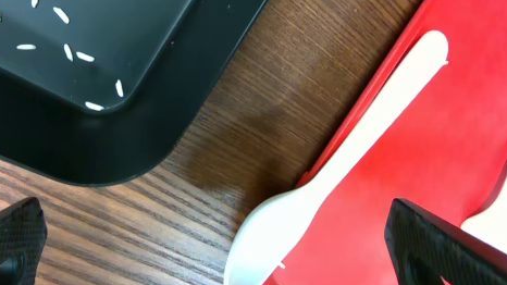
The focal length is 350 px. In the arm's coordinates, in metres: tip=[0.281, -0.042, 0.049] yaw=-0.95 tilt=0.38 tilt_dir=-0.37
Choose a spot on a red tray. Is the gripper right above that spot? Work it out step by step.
Red tray: at (433, 164)
Where the gripper would land: (170, 134)
Gap right in the image ~ 0.156 m
Gap up in the image ~ -0.035 m
Image right, in the arm's axes = (cos(yaw), sin(yaw)) = (cos(-0.95), sin(-0.95)) = (0.582, -0.813)
Image up, in the arm's axes = (-sin(yaw), cos(yaw)) = (0.813, 0.582)
Move = gap right * image right + gap up * image up = 0.156 * (0.582, -0.813) + (-0.035) * (0.813, 0.582) = (0.062, -0.147) m
Target = tip + move = (0.281, -0.042) + (0.062, -0.147) = (0.343, -0.189) m
Length of the move = sqrt(0.062**2 + (-0.147)**2) = 0.160 m
Lined up (within 0.02 m)? 0.160 >= 0.02, so no
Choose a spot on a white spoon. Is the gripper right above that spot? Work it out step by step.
White spoon: at (276, 224)
Where the gripper would land: (170, 134)
Gap right in the image ~ 0.039 m
Gap up in the image ~ -0.034 m
Image right, in the arm's axes = (cos(yaw), sin(yaw)) = (cos(-0.95), sin(-0.95)) = (0.582, -0.813)
Image up, in the arm's axes = (-sin(yaw), cos(yaw)) = (0.813, 0.582)
Move = gap right * image right + gap up * image up = 0.039 * (0.582, -0.813) + (-0.034) * (0.813, 0.582) = (-0.005, -0.051) m
Target = tip + move = (0.281, -0.042) + (-0.005, -0.051) = (0.276, -0.093) m
Length of the move = sqrt((-0.005)**2 + (-0.051)**2) = 0.051 m
Lined up (within 0.02 m)? 0.051 >= 0.02, so no
